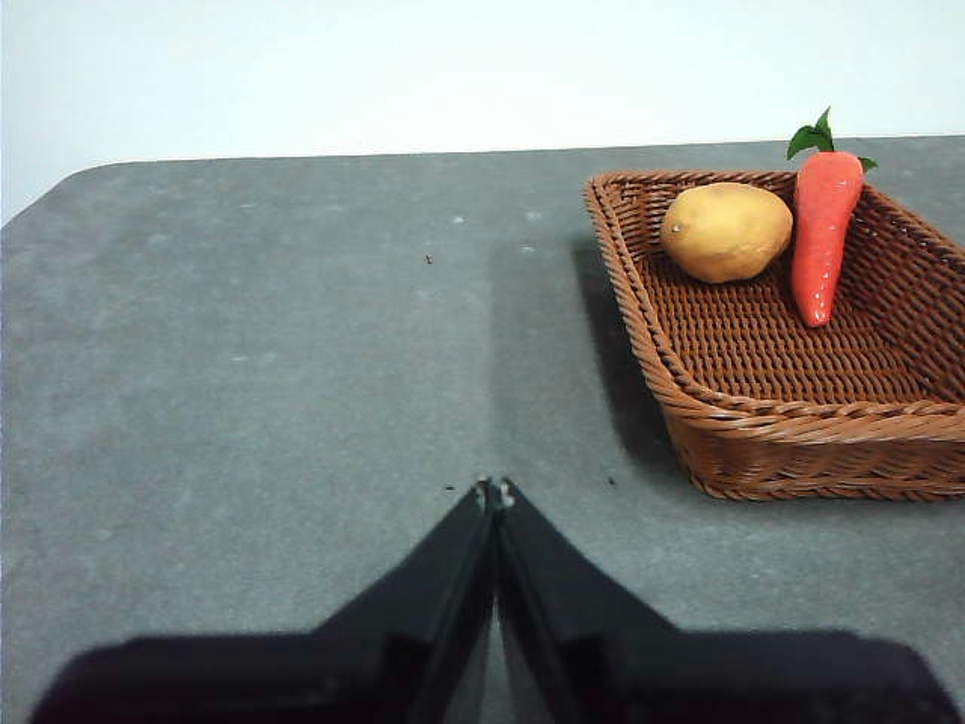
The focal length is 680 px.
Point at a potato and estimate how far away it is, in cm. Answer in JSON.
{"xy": [726, 230], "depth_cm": 42.0}
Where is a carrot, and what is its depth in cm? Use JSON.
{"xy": [833, 174], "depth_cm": 44.4}
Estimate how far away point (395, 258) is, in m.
0.512
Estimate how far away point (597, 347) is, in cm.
40.7
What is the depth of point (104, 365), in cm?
38.7
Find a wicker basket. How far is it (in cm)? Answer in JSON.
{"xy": [781, 408], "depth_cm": 25.9}
